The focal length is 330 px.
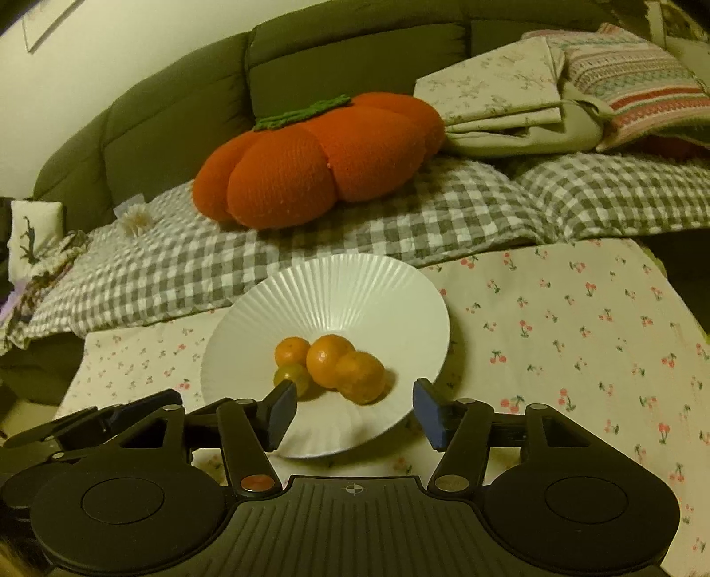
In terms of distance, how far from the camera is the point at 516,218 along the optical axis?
321 millimetres

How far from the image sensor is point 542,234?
1.034 feet

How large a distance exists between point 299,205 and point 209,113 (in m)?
0.670

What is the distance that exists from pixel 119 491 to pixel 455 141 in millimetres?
550

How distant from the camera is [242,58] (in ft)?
2.298

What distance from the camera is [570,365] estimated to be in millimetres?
223

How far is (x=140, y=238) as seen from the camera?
1.740 feet

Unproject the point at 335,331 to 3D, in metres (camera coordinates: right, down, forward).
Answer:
(-0.021, 0.023, 0.312)

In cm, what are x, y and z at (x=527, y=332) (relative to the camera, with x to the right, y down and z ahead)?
(14.8, 2.2, 25.9)

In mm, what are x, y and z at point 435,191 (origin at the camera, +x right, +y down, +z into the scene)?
(97, -141, 382)

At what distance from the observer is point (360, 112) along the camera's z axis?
0.343 meters

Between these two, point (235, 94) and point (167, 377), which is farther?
point (235, 94)

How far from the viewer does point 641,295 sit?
0.760ft

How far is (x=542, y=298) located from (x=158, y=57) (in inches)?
51.79

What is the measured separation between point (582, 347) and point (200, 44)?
126.0cm

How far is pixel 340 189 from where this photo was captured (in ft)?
1.125

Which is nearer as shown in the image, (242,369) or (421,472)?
(421,472)

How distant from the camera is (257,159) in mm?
337

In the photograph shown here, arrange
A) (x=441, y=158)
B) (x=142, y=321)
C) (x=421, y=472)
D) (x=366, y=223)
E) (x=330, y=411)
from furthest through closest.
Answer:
(x=441, y=158) > (x=142, y=321) > (x=366, y=223) > (x=330, y=411) > (x=421, y=472)

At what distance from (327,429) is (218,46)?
1.067 meters

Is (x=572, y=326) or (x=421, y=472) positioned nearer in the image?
(x=421, y=472)

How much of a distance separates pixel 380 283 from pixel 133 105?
108.4cm

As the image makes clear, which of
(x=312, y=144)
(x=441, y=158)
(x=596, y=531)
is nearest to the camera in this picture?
(x=596, y=531)
